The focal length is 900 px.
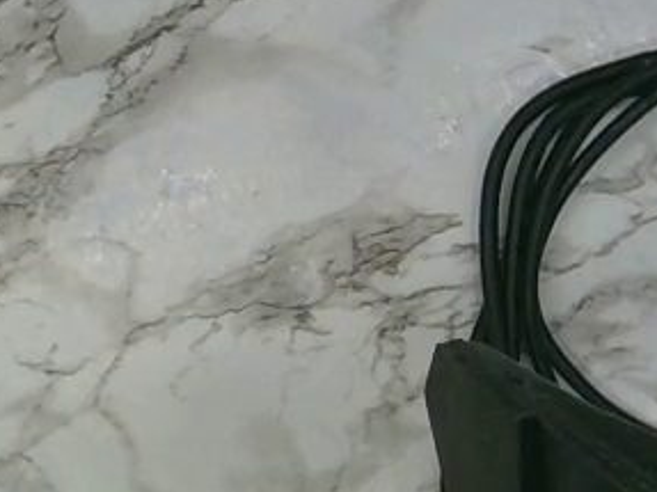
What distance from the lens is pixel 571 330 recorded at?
0.324 m

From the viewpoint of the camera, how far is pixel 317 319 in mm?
339

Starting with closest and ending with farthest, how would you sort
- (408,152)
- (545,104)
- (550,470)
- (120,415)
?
(550,470), (545,104), (408,152), (120,415)

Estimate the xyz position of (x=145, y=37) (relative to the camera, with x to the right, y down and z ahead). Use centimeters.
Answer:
(-7.1, -8.1, 34.5)

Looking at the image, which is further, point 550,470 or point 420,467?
point 420,467

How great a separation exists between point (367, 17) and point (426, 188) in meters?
0.066

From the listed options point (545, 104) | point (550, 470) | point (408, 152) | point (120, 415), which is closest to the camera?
point (550, 470)

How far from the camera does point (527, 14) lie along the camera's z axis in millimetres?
322

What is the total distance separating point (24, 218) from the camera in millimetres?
357

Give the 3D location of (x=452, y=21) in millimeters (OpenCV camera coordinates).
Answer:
(43, -79, 326)

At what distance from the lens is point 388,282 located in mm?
334

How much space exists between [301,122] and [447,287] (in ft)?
0.264

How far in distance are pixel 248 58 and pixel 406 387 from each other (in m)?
0.136

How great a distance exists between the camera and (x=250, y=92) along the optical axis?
13.36 inches

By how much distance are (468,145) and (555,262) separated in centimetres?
5.1

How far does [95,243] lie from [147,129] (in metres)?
0.051

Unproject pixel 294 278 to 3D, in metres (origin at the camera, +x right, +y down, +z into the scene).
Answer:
(-0.014, 0.012, 0.340)

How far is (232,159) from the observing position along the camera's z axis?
34.2 cm

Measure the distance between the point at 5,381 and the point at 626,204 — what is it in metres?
0.249

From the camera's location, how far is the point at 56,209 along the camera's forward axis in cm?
35.5

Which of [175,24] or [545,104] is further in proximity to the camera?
[175,24]

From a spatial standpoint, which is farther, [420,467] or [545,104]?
[420,467]

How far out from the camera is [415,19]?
1.076 feet
